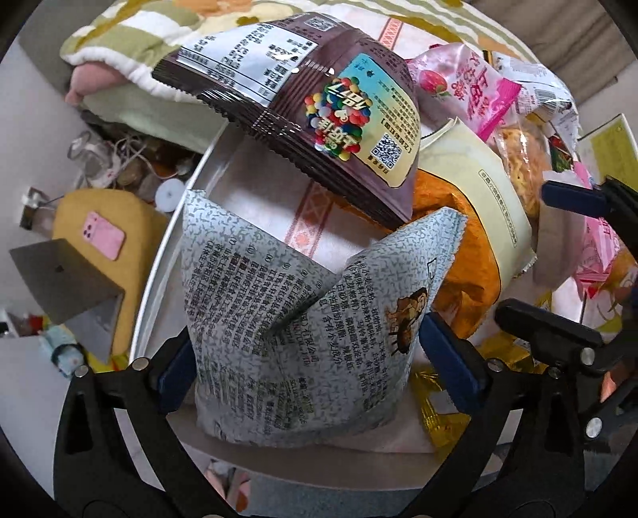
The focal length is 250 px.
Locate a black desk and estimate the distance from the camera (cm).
No black desk in view, so I can't say.

Find the distance between pixel (363, 160) and the camera. Tell me briefly.
Close to 8.8 cm.

Do you have the brown candy bag in sight? Write 1 for yes and 0 for no.
1

pixel (273, 170) or pixel (440, 358) nearer to camera
Tell me briefly.
Pixel (440, 358), I think.

Point to the pink strawberry bag, then give the depth in cm.
(462, 87), 12.6 cm

